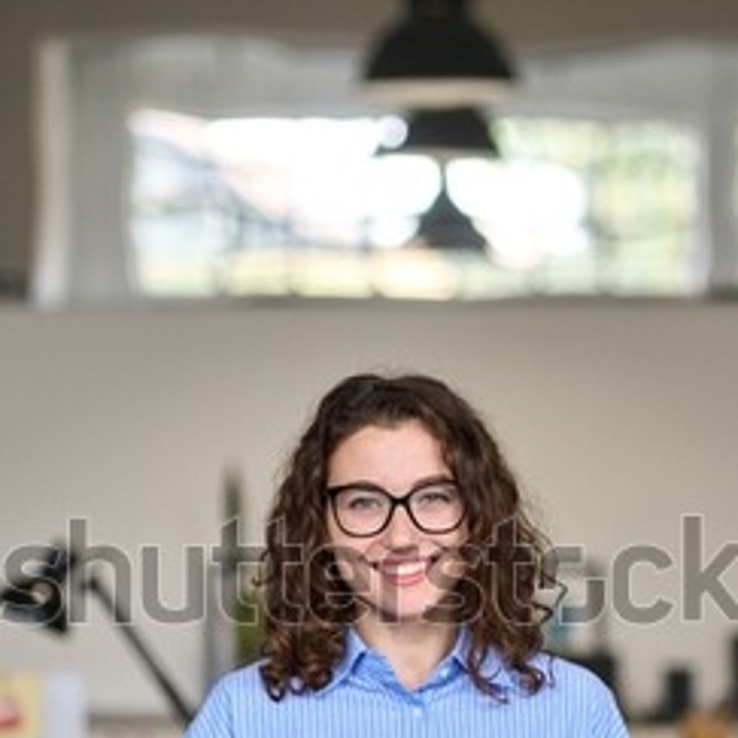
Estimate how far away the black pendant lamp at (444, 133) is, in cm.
953.9
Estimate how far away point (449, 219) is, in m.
9.578
